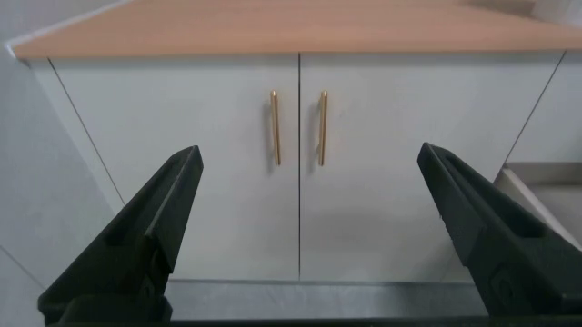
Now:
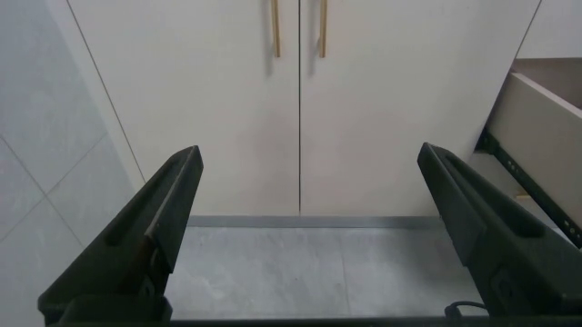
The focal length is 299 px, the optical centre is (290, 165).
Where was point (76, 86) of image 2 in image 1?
[85, 183]
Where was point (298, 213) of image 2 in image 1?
[297, 278]
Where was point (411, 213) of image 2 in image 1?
[408, 277]
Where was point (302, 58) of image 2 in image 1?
[302, 160]
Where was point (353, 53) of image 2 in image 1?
[351, 157]
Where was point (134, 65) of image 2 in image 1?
[139, 164]
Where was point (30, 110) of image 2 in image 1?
[43, 224]
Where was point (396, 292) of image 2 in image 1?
out of view
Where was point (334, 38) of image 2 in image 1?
[332, 146]
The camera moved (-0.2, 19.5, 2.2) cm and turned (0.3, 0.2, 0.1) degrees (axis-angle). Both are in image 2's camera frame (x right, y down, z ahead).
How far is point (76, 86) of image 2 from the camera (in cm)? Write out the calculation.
Match in image 1: (85, 183)
Lens distortion: small
Corrected for the turn = (85, 183) rotated by (-0.3, -0.2, -0.1) degrees = (83, 185)
Disparity in y = 185 − 86 = 99 px
Pixels from centre = 185 − 165 = 20 px
Depth = (focal length × move down − pixels from centre × move ahead) ÷ disparity = (299 × 19.5 − 20 × 2.2) ÷ 99 = (5830.5 − 44) ÷ 99 = 5786.5 ÷ 99 = 58.4 cm
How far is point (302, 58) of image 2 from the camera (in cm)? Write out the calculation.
Match in image 1: (302, 160)
Lens distortion: small
Corrected for the turn = (302, 160) rotated by (-0.3, -0.2, -0.1) degrees = (301, 162)
Disparity in y = 162 − 58 = 104 px
Pixels from centre = 162 − 165 = -3 px
Depth = (focal length × move down − pixels from centre × move ahead) ÷ disparity = (299 × 19.5 − (-3) × 2.2) ÷ 104 = (5830.5 − (-6.6)) ÷ 104 = 5837.1 ÷ 104 = 56.1 cm
